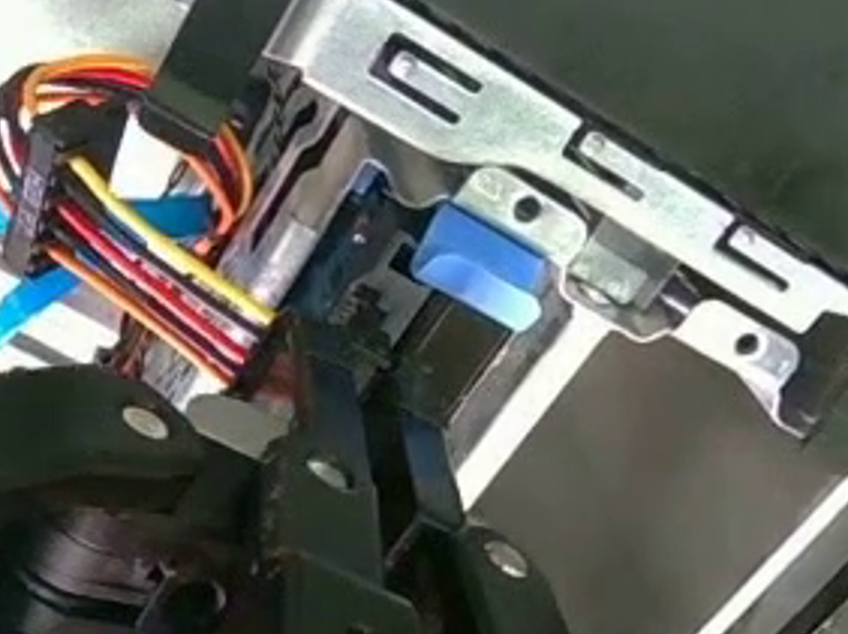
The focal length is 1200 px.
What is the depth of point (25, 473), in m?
0.096
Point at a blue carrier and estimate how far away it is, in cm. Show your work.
Pixel: (473, 265)
Opposite edges: (423, 235), (539, 297)
Span in the image = √((539 − 423)² + (297 − 235)²) = 132 px
Real span ≈ 1.7 cm
Depth = focal length × real span / span in the image = 1200 × 1.7 / 132 = 15.5 cm
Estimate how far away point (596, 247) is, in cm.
15.2
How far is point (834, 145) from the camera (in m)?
0.129
